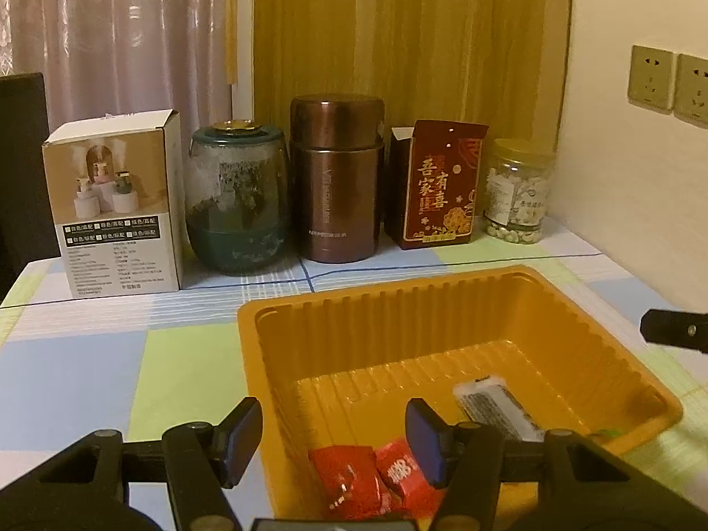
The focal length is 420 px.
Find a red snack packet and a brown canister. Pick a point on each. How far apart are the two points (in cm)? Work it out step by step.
Red snack packet: at (357, 493), depth ≈ 21.2 cm
Brown canister: at (335, 129), depth ≈ 42.9 cm
Gap in the image plane ≈ 29.1 cm
Depth gap = 42.9 - 21.2 = 21.7 cm
Straight-line distance = sqrt(gap in the image plane^2 + depth gap^2) = sqrt(29.1^2 + 21.7^2) = 36.3 cm
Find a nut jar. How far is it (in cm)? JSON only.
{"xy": [519, 172], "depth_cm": 52.3}
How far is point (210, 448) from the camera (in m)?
0.10
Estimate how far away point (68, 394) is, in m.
0.30
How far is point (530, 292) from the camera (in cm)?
35.5
